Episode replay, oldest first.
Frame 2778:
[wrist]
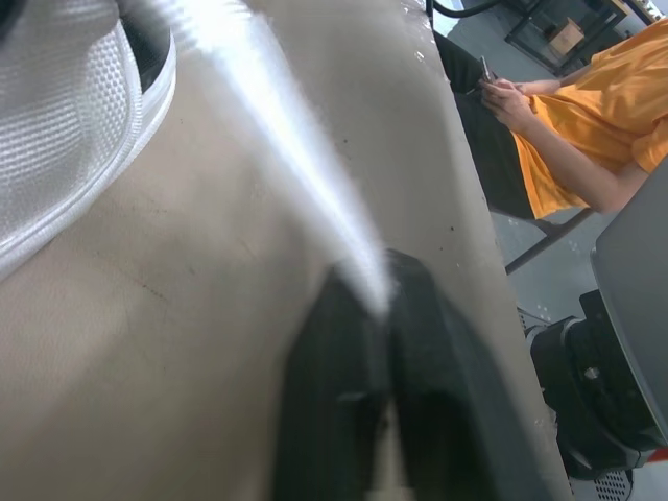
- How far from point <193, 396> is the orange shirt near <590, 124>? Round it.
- Around 40 inches.
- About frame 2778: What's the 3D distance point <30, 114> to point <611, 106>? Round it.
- Around 41 inches.
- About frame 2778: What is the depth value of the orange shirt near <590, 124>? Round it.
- Around 34 inches.
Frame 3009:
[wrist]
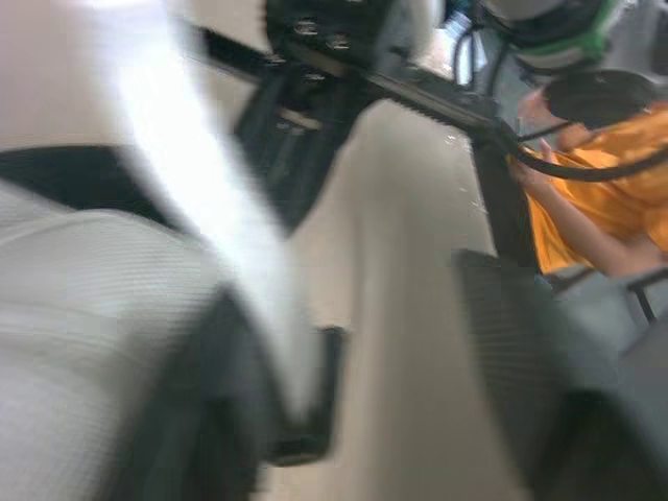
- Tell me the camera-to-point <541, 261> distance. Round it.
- Around 36 inches.
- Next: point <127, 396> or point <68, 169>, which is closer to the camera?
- Point <127, 396>.
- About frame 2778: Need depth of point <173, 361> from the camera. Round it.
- Around 3 inches.
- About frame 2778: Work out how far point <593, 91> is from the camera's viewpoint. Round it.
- Around 35 inches.
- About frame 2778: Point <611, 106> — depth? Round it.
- Around 34 inches.
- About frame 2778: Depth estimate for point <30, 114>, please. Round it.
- Around 3 inches.
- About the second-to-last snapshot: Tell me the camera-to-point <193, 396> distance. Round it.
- Around 3 inches.
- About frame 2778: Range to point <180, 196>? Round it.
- Around 4 inches.
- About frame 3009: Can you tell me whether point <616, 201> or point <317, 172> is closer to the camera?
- Point <317, 172>.
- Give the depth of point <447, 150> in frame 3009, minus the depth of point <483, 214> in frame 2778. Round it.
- 5 inches.
